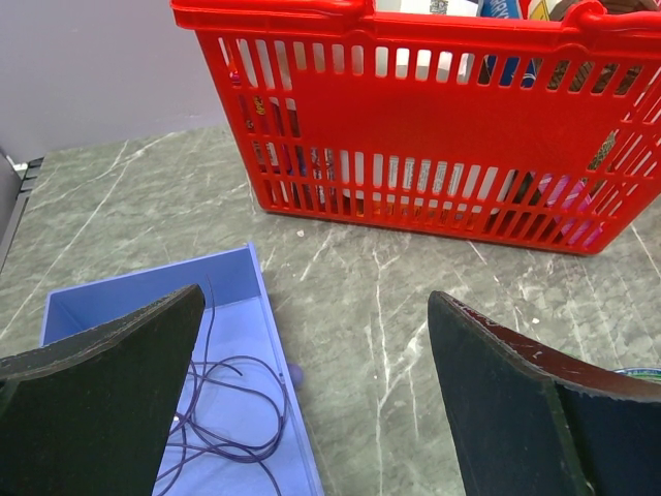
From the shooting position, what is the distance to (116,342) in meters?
0.092

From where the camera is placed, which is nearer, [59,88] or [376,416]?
[376,416]

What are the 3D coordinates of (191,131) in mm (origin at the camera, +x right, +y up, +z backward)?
(-211, 183, -619)

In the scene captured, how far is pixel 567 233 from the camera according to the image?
40.5cm

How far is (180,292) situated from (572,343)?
36.2 centimetres

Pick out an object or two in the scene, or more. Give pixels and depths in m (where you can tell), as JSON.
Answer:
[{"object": "separate purple wire", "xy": [232, 398]}, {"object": "blue tray", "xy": [155, 279], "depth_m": 0.344}]

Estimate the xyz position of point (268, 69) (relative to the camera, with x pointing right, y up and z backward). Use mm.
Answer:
(-51, 150, -334)

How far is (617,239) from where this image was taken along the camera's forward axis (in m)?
0.450

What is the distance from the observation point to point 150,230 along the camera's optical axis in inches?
18.61

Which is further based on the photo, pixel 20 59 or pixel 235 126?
pixel 20 59

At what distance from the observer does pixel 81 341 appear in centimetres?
9.2

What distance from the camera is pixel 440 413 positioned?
324mm

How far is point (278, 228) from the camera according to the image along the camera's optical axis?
1.547 ft

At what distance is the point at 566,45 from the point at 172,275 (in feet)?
1.115

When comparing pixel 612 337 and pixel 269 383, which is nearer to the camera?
pixel 269 383

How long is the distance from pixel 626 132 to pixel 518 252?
0.162 metres

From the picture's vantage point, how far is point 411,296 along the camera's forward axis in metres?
0.403

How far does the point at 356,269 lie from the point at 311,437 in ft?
0.576
